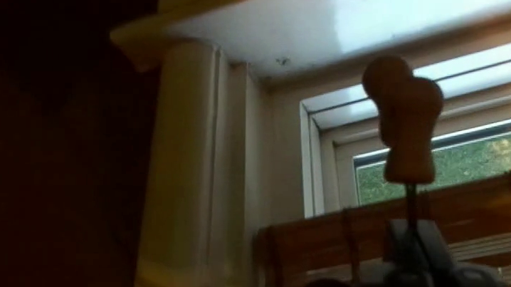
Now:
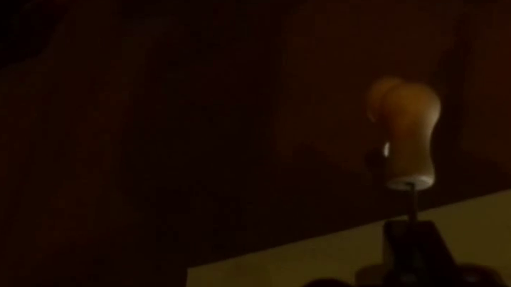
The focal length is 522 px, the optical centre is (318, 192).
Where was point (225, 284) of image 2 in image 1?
out of view
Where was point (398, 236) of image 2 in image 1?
on the gripper
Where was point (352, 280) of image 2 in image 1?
on the gripper
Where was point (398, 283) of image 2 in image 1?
on the gripper
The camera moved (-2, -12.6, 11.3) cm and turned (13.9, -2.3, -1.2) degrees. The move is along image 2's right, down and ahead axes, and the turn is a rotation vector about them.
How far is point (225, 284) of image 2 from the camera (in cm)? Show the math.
In image 1: out of view, so can't triangulate
Estimated depth ≈ 34.3 cm
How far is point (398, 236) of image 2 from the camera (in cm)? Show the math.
In image 1: it moves with the camera, so can't triangulate
Estimated depth ≈ 15.6 cm
